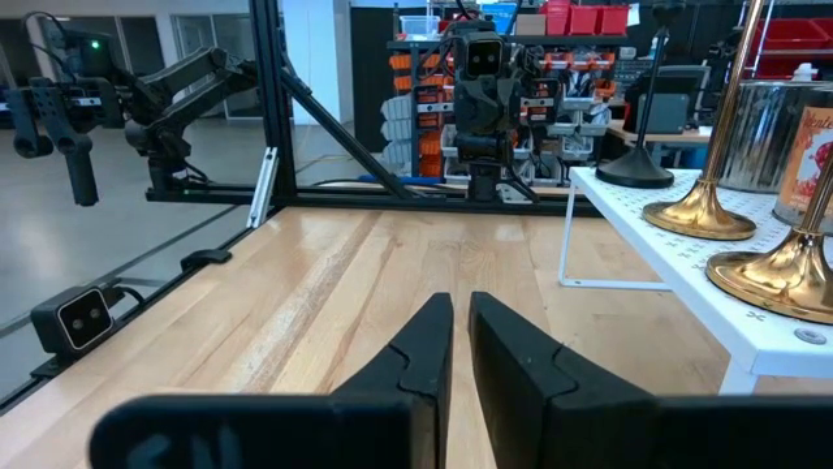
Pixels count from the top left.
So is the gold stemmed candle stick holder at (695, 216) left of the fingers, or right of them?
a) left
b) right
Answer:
b)
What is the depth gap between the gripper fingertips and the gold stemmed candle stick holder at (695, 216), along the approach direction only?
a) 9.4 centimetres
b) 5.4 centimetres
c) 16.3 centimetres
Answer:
c)
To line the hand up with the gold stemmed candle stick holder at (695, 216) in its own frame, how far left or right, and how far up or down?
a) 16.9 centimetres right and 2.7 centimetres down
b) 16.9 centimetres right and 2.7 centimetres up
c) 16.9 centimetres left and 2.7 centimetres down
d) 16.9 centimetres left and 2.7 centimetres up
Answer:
a)
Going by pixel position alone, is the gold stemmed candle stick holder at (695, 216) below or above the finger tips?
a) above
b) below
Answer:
a)
